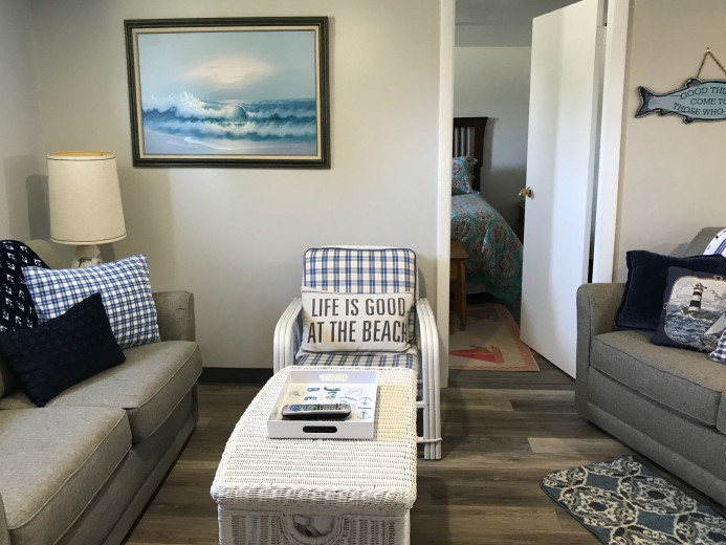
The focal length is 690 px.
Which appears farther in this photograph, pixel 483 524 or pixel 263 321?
pixel 263 321

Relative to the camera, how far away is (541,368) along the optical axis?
3.95 metres

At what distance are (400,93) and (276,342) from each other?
1.41 metres

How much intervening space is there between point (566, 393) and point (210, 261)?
6.55 feet

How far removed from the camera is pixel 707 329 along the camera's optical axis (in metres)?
2.76

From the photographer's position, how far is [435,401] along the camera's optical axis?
9.46 feet

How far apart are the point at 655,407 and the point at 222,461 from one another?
1774mm

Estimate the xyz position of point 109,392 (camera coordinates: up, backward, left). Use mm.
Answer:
(-424, -2410, 896)

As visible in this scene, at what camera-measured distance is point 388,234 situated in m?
3.55

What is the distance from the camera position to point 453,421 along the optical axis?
10.7ft

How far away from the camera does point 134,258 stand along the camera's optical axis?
295 cm

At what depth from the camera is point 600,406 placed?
3.09m

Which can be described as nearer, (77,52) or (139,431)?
(139,431)

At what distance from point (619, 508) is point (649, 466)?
391mm

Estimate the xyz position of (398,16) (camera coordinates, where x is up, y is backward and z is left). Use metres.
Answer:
(1.24, -3.34, -0.17)

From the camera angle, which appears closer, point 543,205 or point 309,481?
point 309,481

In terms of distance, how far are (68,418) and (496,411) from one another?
2.00m

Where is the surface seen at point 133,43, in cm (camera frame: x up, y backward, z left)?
(114, -340, 114)

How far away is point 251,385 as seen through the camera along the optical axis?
374 centimetres

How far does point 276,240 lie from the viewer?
11.7 feet

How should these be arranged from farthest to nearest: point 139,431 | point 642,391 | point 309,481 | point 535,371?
point 535,371, point 642,391, point 139,431, point 309,481

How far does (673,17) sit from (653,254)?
47.5 inches

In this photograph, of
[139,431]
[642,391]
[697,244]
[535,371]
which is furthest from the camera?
[535,371]
